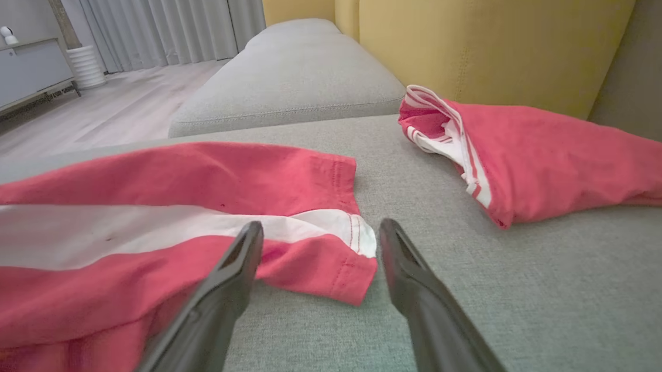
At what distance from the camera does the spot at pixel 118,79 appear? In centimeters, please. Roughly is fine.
Roughly 305 centimeters.
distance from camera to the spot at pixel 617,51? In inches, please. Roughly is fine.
Roughly 21 inches.
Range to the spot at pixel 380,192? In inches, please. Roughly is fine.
Roughly 10 inches.
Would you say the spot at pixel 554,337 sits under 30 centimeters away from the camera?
Yes.
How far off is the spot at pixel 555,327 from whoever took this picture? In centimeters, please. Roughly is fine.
Roughly 15 centimeters.
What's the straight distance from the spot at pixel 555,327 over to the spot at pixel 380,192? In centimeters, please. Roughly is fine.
Roughly 14 centimeters.
